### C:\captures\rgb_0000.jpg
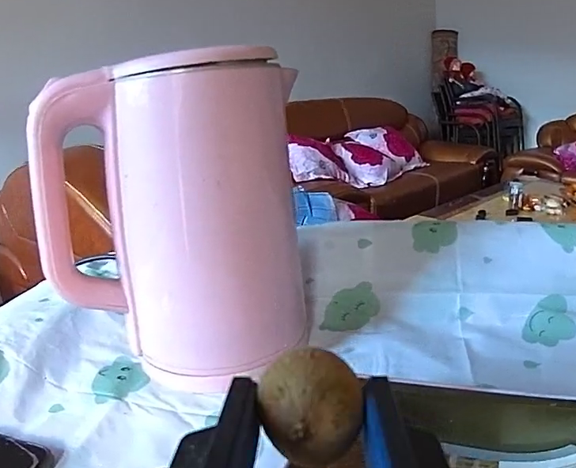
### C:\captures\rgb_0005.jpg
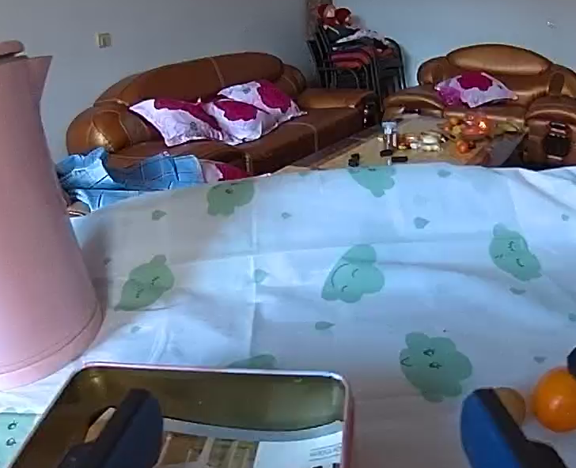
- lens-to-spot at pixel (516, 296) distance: 0.332 m
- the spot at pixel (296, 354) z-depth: 0.304 m
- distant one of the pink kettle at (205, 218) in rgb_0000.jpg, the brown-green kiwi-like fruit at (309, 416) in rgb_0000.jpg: the pink kettle
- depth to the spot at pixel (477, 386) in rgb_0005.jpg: 0.256 m
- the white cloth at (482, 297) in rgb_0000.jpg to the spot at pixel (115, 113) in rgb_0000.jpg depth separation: 0.106 m
